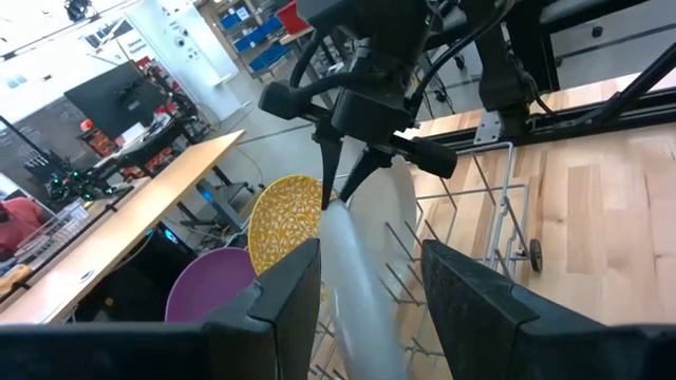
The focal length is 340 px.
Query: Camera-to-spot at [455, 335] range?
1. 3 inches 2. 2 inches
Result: 1
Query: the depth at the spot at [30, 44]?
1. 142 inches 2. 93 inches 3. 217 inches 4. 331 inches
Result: 1
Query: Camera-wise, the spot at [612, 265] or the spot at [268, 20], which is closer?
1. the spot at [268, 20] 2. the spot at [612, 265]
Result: 2
